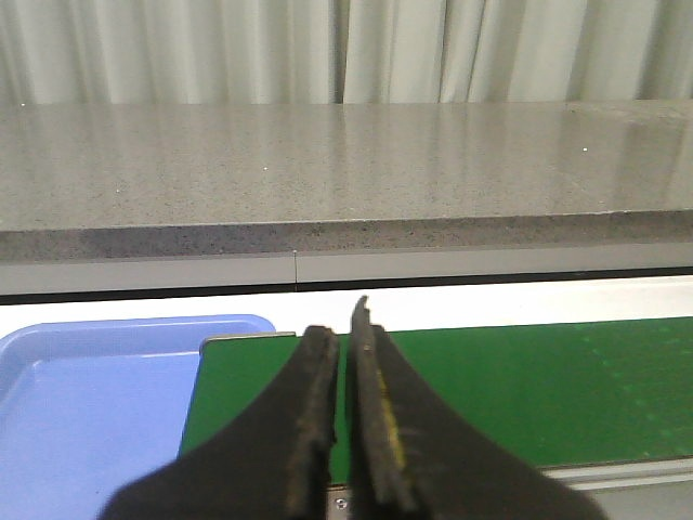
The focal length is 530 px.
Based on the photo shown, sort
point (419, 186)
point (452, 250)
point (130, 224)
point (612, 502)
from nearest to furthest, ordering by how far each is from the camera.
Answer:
point (612, 502) → point (130, 224) → point (452, 250) → point (419, 186)

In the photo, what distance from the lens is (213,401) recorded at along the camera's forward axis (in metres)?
0.39

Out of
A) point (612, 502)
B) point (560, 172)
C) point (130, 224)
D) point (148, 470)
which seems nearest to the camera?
point (612, 502)

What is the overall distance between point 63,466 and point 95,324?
0.491 ft

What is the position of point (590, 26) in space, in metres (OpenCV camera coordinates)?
(0.525, -0.452, 1.157)

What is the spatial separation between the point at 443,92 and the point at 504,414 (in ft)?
2.99

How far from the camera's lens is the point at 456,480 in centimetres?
6.3

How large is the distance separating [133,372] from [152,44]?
80.5 centimetres

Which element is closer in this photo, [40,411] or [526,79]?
[40,411]

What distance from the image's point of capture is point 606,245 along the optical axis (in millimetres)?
656

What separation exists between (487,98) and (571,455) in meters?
0.96

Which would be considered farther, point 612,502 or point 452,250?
point 452,250

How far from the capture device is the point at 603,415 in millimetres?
373

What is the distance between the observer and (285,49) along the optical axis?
1.12 metres

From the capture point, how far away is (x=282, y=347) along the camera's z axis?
0.44m

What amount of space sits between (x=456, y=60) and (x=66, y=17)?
2.612 ft

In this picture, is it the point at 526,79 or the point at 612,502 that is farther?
the point at 526,79

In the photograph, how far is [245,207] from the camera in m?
0.64

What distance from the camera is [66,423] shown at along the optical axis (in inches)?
17.83

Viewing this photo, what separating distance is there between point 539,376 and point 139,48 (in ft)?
3.32

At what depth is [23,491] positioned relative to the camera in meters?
0.39

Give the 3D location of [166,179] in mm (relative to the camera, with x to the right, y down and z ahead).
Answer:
(-245, -77, 722)

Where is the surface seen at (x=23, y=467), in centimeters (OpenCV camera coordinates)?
(-24.9, 17.8, 41.1)
